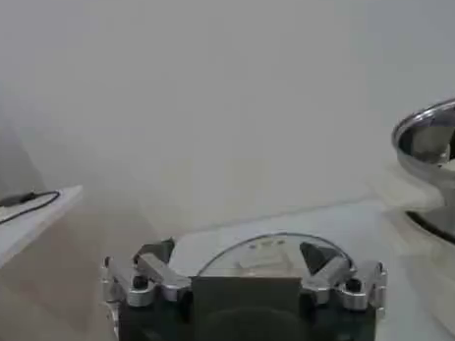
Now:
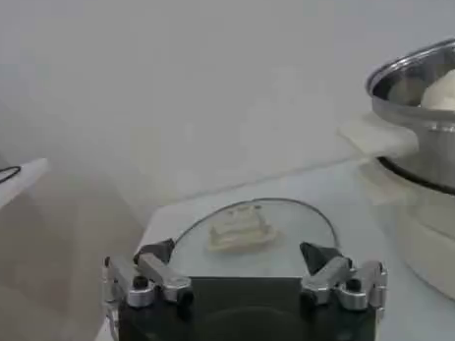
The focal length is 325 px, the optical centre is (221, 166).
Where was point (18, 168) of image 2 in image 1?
[57, 193]
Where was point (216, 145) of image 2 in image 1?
[243, 179]
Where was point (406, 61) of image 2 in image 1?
[430, 112]
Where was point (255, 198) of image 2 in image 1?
[278, 232]
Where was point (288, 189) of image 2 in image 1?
[312, 225]
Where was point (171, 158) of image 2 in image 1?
[198, 189]
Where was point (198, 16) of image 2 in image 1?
[230, 58]
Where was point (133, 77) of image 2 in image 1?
[167, 111]
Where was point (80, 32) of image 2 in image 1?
[121, 70]
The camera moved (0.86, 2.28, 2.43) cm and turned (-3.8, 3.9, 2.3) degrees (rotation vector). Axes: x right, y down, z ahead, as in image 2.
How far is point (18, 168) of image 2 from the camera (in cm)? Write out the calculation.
Match in image 1: (57, 193)
Lens distortion: small
With the camera's turn undone = (57, 193) rotated by (3.8, -3.9, -2.3) degrees = (30, 179)
Parallax in x = 30 − 18 = 12 px
Pixels from centre = 30 − 221 = -191 px
Depth = (focal length × move right − pixels from centre × move ahead) ÷ parallax = (325 × 0.86 − (-191) × 2.43) ÷ 12 = (279.5 − (-464.13)) ÷ 12 = 743.63 ÷ 12 = 62.0 cm
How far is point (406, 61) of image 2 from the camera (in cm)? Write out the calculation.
Match in image 1: (430, 112)
Lens distortion: small
With the camera's turn undone = (430, 112) rotated by (3.8, -3.9, -2.3) degrees = (400, 84)
Parallax in y = 84 − 61 = 23 px
Pixels from centre = 84 − 166 = -82 px
Depth = (focal length × move down − pixels from centre × move ahead) ÷ parallax = (325 × 2.28 − (-82) × 2.43) ÷ 23 = (741 − (-199.26)) ÷ 23 = 940.26 ÷ 23 = 40.9 cm
